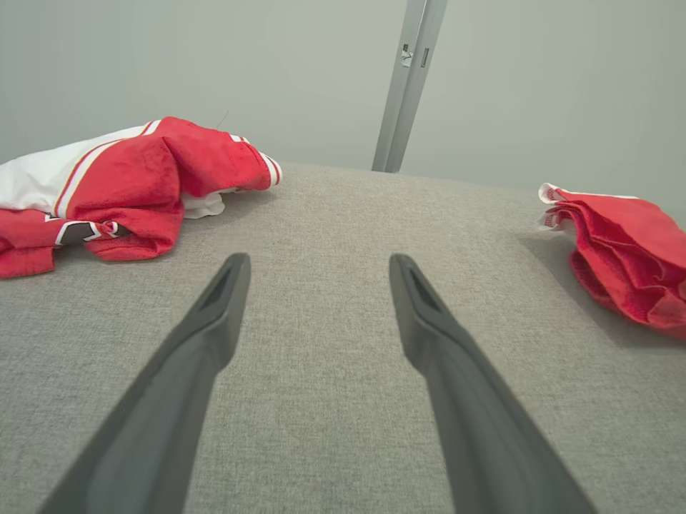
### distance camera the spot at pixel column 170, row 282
0.23m.

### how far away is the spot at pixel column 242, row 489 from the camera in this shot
0.15m.

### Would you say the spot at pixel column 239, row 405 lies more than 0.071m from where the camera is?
Yes.

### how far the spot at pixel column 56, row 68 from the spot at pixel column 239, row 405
0.70m.

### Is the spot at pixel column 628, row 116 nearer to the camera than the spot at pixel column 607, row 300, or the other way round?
The spot at pixel column 607, row 300.

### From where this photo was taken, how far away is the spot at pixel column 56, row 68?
0.54m.

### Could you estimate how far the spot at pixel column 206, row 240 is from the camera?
0.27m.

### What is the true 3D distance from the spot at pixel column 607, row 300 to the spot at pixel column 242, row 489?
0.29m.

